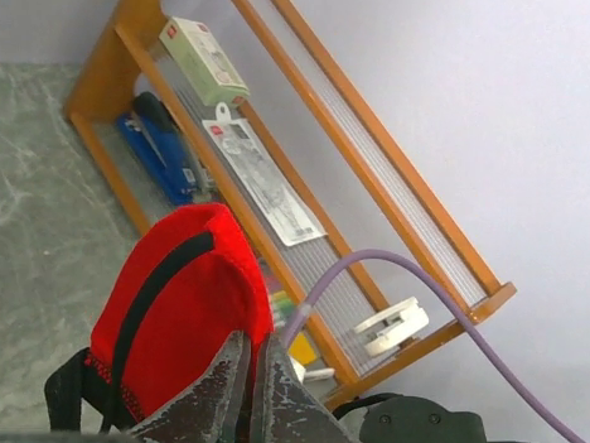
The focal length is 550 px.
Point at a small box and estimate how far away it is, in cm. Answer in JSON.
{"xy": [188, 41], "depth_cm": 63.9}
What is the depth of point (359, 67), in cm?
66.9
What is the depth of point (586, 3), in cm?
53.1
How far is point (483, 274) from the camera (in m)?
0.516
